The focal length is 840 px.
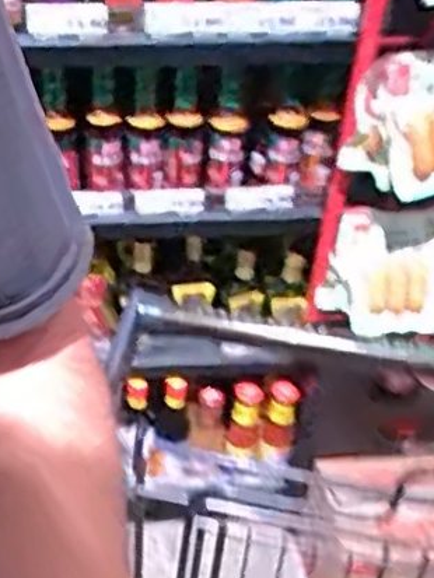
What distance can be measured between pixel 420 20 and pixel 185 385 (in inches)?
27.28

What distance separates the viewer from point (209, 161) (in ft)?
3.726

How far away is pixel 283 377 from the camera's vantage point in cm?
140.4

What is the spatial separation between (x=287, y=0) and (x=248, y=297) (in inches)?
18.46

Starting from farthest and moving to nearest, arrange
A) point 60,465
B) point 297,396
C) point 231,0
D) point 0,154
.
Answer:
1. point 297,396
2. point 231,0
3. point 60,465
4. point 0,154

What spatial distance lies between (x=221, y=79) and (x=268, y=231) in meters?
0.241

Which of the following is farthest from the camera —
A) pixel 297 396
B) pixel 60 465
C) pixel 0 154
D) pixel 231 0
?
pixel 297 396

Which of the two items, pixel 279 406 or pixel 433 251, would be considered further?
pixel 279 406

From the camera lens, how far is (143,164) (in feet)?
3.653

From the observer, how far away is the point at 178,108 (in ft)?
3.546

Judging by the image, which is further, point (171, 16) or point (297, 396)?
point (297, 396)

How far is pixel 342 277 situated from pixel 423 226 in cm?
12.2

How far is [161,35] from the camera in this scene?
3.254 feet

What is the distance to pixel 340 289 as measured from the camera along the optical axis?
1.112 meters

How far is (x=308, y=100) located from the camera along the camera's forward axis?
3.562ft

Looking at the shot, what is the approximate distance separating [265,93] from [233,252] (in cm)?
25.1

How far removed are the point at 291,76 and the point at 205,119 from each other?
0.123 m

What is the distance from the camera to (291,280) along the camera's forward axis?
1267mm

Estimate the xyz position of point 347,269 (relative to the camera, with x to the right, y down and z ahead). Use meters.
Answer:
(0.164, -0.022, 1.089)

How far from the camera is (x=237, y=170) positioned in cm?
114.2

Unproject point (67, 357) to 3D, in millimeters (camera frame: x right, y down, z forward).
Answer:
(-69, 32, 384)

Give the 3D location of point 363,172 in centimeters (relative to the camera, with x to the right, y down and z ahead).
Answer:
(16.6, -13.1, 100.3)

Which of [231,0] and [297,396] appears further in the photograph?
[297,396]
